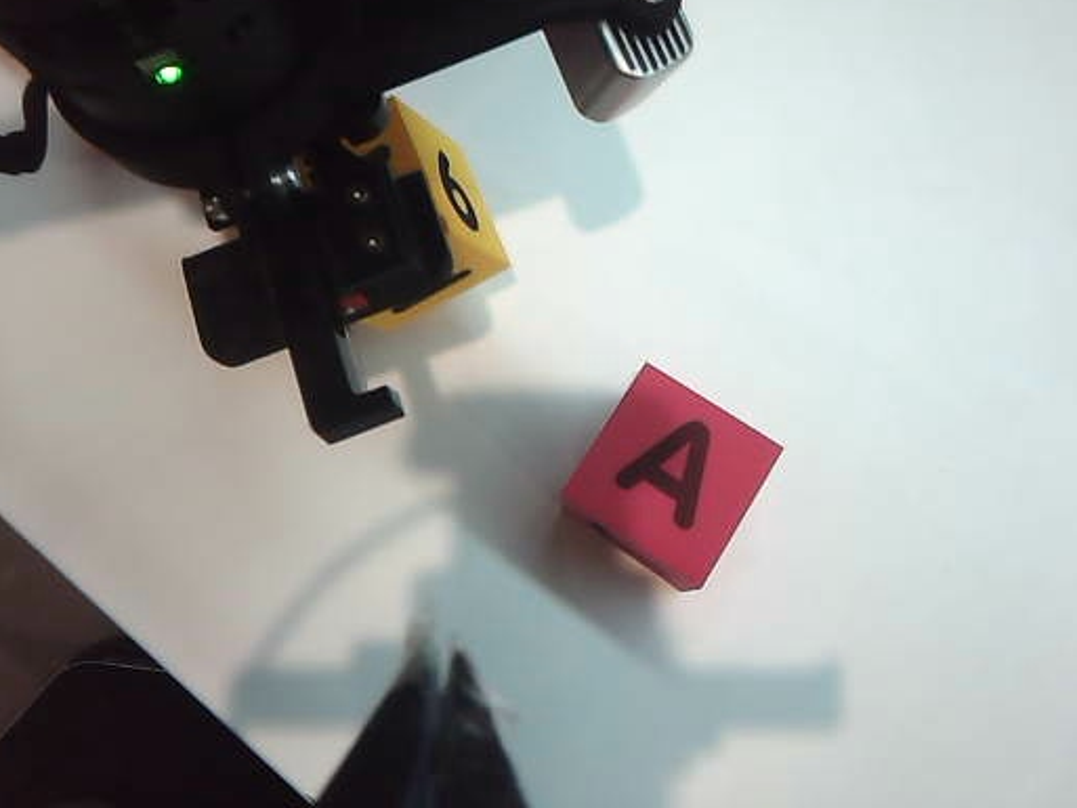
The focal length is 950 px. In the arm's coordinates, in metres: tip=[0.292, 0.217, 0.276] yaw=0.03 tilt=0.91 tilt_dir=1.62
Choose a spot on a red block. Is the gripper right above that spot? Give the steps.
Red block: pixel (670, 477)
Going straight down, the gripper lands at: (527, 666)
Gap right in the image ≈ 0.045 m
Gap up in the image ≈ 0.056 m
Image right, in the arm's axes = (cos(yaw), sin(yaw)) = (cos(0.03), sin(0.03)) = (1.000, 0.030)
Image up, in the arm's axes = (-sin(yaw), cos(yaw)) = (-0.030, 1.000)
Move = gap right × image right + gap up × image up = 0.045 × (1.000, 0.030) + 0.056 × (-0.030, 1.000) = (0.043, 0.057) m
Target = tip + move = (0.292, 0.217) + (0.043, 0.057) = (0.335, 0.274) m
Length of the move = √(0.043² + 0.057²) = 0.071 m
Lined up (within 0.02 m)? 0.071 ≥ 0.02, so no
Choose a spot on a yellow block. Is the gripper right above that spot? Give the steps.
Yellow block: pixel (418, 145)
Going straight down, the gripper lands at: (527, 666)
Gap right in the image ≈ -0.032 m
Gap up in the image ≈ 0.141 m
Image right, in the arm's axes = (cos(yaw), sin(yaw)) = (cos(0.03), sin(0.03)) = (1.000, 0.030)
Image up, in the arm's axes = (-sin(yaw), cos(yaw)) = (-0.030, 1.000)
Move = gap right × image right + gap up × image up = -0.032 × (1.000, 0.030) + 0.141 × (-0.030, 1.000) = (-0.036, 0.140) m
Target = tip + move = (0.292, 0.217) + (-0.036, 0.140) = (0.256, 0.357) m
Length of the move = √((-0.036)² + 0.140²) = 0.145 m
Lined up (within 0.02 m)? 0.145 ≥ 0.02, so no
